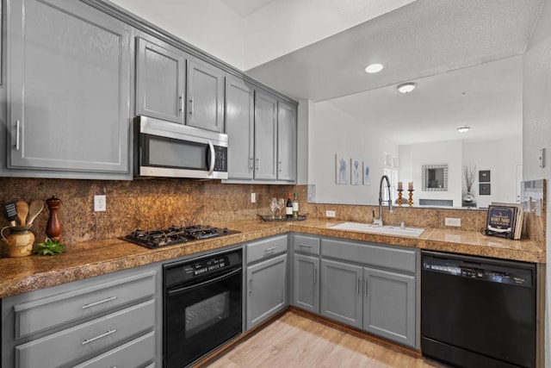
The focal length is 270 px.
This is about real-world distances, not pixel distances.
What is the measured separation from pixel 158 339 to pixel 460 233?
242 centimetres

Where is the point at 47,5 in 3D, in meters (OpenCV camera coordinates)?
(-1.18, -0.92, 1.40)

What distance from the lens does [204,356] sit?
6.15ft

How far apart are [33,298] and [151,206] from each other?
3.49 feet

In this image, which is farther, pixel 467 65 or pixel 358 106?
pixel 358 106

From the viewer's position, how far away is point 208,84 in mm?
2229

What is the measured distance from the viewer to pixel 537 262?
1.64 metres

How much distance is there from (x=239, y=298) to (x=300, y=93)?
88.4 inches

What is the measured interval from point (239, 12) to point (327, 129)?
2.12 m

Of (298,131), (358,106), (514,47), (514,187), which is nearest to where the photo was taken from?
(514,47)

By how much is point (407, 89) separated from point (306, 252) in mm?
2264

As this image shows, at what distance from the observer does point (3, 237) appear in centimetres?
143

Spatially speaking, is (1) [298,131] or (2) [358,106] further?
(2) [358,106]

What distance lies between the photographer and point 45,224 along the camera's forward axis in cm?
166

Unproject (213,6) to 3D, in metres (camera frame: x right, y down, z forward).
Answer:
(-0.51, -1.48, 2.25)

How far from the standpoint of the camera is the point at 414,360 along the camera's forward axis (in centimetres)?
203

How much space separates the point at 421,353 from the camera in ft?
6.73

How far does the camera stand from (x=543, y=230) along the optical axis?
5.45 feet

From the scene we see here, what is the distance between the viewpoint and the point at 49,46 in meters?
1.41

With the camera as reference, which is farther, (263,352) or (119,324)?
(263,352)

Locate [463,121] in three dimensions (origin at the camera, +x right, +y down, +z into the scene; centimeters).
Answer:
(357, -119, 512)

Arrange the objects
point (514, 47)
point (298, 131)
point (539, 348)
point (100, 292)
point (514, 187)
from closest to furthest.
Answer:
point (100, 292)
point (539, 348)
point (514, 47)
point (298, 131)
point (514, 187)

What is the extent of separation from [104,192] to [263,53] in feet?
5.48
